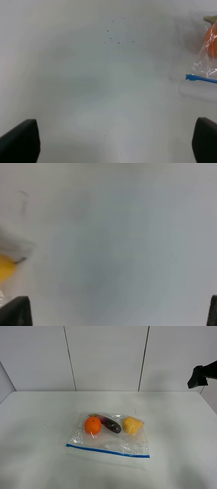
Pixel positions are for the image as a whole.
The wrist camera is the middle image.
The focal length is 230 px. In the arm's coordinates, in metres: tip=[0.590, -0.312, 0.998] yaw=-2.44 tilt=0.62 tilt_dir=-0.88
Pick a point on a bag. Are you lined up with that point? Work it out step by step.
Bag: at (1, 270)
Where the gripper would land, going straight down: (112, 308)
Error right in the picture ≈ -0.169 m
Error up in the picture ≈ 0.057 m
Picture right, in the arm's axes = (cos(yaw), sin(yaw)) = (cos(-2.44), sin(-2.44)) = (-0.764, -0.645)
Picture up, in the arm's axes = (-sin(yaw), cos(yaw)) = (0.645, -0.764)
Move = error right × picture right + error up × picture up = -0.169 × (-0.764, -0.645) + 0.057 × (0.645, -0.764) = (0.166, 0.065) m
New position = tip + move = (0.590, -0.312) + (0.166, 0.065) = (0.756, -0.247) m
Distance to move = √(0.166² + 0.065²) = 0.178 m
Lined up (within 0.02 m)? 0.178 ≥ 0.02, so no
